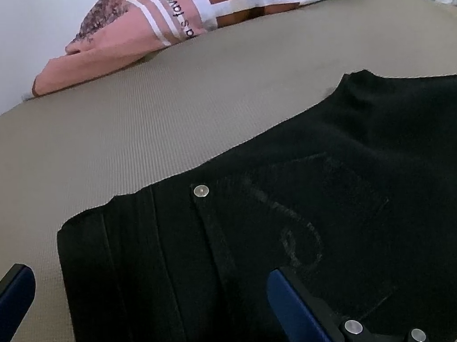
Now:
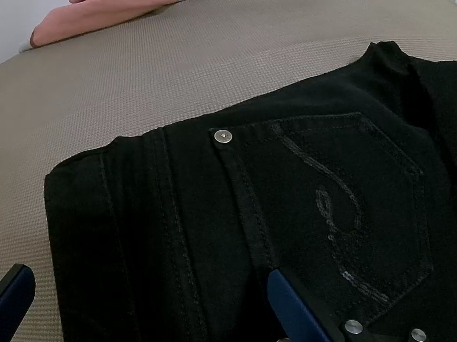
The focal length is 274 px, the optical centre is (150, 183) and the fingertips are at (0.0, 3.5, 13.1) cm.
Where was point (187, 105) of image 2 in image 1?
[175, 156]
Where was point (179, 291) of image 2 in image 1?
[167, 323]
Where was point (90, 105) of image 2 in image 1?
[90, 158]
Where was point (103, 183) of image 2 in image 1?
[104, 238]
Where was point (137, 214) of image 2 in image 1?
[131, 263]
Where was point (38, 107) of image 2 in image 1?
[44, 161]
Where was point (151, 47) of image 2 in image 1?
[143, 97]
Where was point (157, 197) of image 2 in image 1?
[146, 248]
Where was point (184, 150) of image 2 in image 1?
[168, 206]
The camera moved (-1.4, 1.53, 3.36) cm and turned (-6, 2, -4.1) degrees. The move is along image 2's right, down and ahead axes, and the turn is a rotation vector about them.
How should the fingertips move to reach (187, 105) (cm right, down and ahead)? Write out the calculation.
Same point in image 1: (175, 156)
Lens distortion: too large to triangulate
Estimated depth ≈ 23.0 cm
Right of the camera ≈ 3.2 cm
Down from the camera ≈ -6.9 cm
From the fingertips = (right, down, depth) − fingertips = (3.2, -6.9, 23.0) − (0.0, 3.5, 13.1) = (3.2, -10.4, 9.9) cm
Between the fingers? no
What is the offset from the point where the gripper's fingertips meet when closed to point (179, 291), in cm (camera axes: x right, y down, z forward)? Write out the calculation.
Same point in image 1: (167, 323)
Lens distortion: noticeable, but triangulation still works here
Without the rotation = (167, 323) rotated by (6, -2, 4.1) degrees = (148, 289)
Disparity in x = 148 − 179 = -31 px
Pixels from centre = 148 − 150 = -2 px
Depth = (focal length × move right − pixels from centre × move ahead) / disparity = (274 × (-1.4) − (-2) × 3.36) / (-31) = (-383.6 − (-6.72)) / (-31) = -376.88 / (-31) = 12.2 cm
Right of the camera ≈ 1.3 cm
Down from the camera ≈ 5.1 cm
From the fingertips = (right, down, depth) − fingertips = (1.3, 5.1, 12.2) − (0.0, 3.5, 13.1) = (1.3, 1.6, -0.9) cm
Between the fingers? maybe
